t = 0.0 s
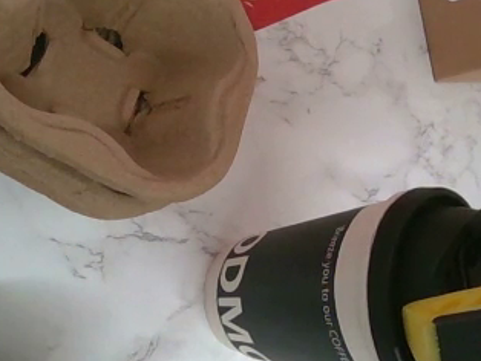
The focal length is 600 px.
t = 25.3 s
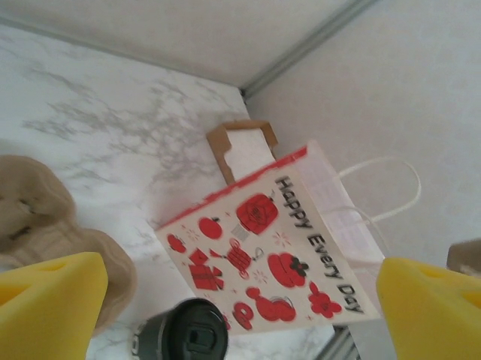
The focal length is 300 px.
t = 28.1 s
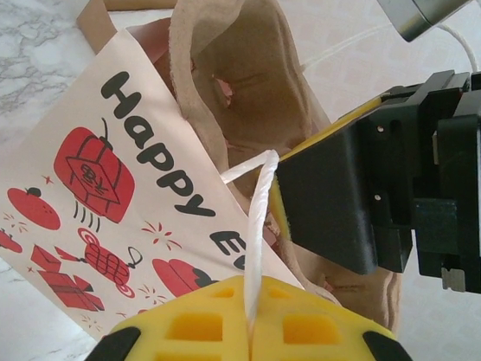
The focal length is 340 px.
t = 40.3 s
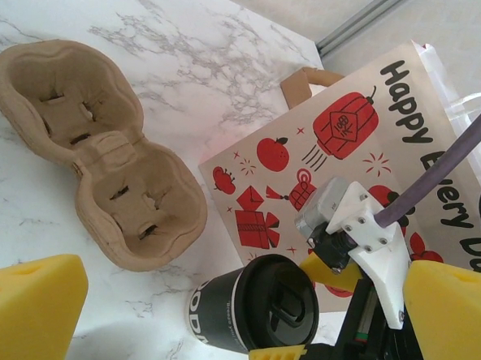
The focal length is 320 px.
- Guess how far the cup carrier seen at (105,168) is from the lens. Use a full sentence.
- The depth at the cup carrier seen at (105,168) is 0.267m.
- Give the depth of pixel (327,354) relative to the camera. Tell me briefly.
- Along the camera's viewing axis, pixel (327,354) is 0.168m out.
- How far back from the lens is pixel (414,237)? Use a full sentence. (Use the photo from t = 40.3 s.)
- From the look of it, pixel (414,237) is 0.263m from the camera.
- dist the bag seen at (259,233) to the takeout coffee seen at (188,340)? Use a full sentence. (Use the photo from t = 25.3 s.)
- Taking depth into account, the bag seen at (259,233) and the takeout coffee seen at (188,340) are 0.140m apart.
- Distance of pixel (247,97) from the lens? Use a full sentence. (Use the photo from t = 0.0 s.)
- From where the picture was taken, pixel (247,97) is about 0.237m away.
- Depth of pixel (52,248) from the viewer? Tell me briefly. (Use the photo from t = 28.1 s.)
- Pixel (52,248) sits 0.240m from the camera.
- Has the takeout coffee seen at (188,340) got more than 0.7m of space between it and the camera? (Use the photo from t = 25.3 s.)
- nope
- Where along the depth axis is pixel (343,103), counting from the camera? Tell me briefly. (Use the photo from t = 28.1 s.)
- The estimated depth of pixel (343,103) from the camera is 0.547m.
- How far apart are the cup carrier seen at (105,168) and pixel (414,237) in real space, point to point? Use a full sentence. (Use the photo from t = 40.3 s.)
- Between the cup carrier seen at (105,168) and pixel (414,237), the distance is 0.264m.
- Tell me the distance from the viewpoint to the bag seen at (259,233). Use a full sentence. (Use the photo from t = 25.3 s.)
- The bag seen at (259,233) appears at a camera distance of 0.363m.
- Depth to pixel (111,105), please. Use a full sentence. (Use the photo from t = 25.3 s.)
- From where the picture was taken, pixel (111,105) is about 0.511m away.
